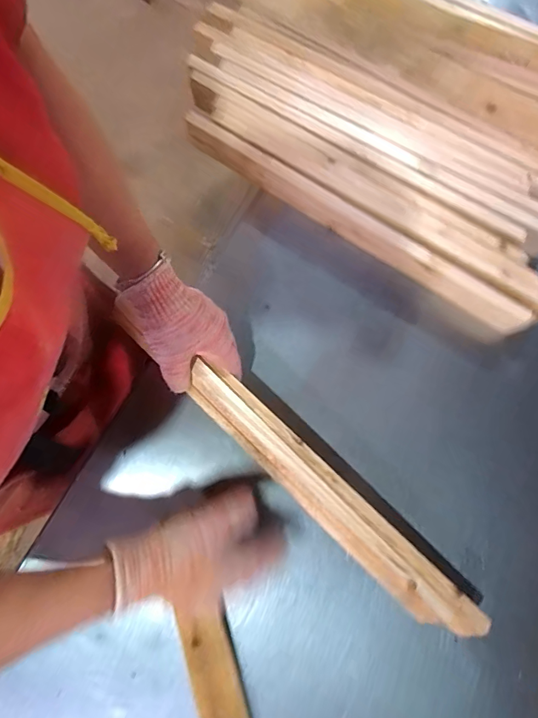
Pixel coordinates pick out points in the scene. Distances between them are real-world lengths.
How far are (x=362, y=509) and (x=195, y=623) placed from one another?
231mm

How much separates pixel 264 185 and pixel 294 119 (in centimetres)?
9.3

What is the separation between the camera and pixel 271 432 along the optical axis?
46.0cm

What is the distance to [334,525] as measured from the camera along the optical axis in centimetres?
46.2

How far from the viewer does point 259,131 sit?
0.559m

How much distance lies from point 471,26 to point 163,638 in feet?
2.911

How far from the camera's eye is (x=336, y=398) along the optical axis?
54.9 centimetres

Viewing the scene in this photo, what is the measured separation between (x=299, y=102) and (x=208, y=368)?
388 millimetres

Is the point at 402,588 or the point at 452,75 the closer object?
the point at 402,588

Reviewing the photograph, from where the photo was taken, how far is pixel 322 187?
0.542 meters

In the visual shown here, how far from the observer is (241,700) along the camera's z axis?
472 millimetres

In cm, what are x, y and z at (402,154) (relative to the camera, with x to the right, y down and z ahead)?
(17.6, -26.9, 55.5)

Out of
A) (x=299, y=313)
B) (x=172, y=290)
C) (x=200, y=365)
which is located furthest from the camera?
(x=299, y=313)

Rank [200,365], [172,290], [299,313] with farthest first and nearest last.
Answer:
[299,313] > [200,365] > [172,290]

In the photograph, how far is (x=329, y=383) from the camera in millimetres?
550

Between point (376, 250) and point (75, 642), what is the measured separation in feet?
1.998

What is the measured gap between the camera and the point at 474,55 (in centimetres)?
56.7

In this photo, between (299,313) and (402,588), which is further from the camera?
(299,313)

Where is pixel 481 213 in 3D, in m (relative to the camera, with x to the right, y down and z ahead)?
(0.275, -0.188, 0.544)

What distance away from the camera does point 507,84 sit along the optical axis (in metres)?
0.571

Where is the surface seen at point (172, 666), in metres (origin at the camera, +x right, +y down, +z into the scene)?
(-0.111, 0.355, 0.487)

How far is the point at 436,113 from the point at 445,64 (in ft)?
0.215

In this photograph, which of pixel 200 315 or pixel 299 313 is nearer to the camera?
pixel 200 315
